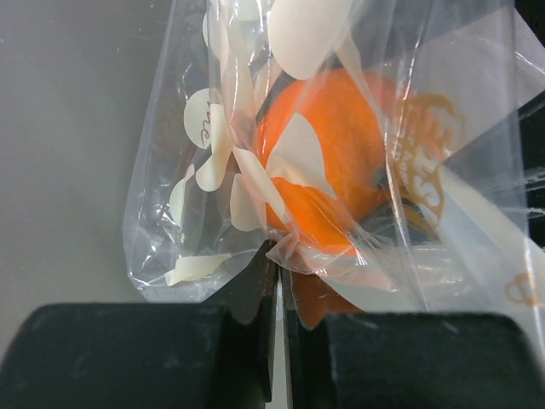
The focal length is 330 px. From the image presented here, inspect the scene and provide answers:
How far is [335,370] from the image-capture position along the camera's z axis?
0.106ft

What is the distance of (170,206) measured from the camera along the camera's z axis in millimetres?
160

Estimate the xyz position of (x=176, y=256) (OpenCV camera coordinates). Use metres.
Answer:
(-0.049, 0.025, 0.161)

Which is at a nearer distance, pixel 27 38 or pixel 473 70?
pixel 27 38

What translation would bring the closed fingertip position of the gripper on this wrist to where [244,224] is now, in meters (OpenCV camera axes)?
(-0.017, -0.010, 0.015)

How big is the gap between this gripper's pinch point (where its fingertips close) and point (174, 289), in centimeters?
5.6

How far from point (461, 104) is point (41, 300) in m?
0.231

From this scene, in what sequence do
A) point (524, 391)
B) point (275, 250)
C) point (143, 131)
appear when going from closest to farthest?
point (524, 391), point (275, 250), point (143, 131)

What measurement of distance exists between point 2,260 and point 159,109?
9.4 cm

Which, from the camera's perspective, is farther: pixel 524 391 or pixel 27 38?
pixel 27 38

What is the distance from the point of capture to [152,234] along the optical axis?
0.159m

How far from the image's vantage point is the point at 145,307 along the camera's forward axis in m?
0.035

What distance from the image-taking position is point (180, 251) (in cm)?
16.1

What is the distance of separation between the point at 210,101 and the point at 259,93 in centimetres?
2.4

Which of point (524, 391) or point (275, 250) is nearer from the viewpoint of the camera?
point (524, 391)

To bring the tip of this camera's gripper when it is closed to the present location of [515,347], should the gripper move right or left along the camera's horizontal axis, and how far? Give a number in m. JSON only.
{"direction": "right", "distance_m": 0.022}

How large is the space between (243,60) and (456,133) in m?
0.121

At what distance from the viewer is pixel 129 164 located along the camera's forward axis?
6.00 inches

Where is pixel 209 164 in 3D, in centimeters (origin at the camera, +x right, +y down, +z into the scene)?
(-3.2, -2.0, 16.0)

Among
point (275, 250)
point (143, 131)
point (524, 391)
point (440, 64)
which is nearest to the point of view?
point (524, 391)

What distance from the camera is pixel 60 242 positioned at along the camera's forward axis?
14.7 centimetres

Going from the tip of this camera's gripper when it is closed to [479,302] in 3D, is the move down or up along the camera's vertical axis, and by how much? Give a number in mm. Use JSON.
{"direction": "down", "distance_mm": 39}

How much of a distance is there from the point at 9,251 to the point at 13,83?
0.234ft

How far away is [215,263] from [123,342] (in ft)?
0.435

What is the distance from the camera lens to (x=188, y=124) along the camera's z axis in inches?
6.23

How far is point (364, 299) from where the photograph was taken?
0.611ft

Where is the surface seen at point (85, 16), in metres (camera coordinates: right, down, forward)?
(-0.084, -0.083, 0.144)
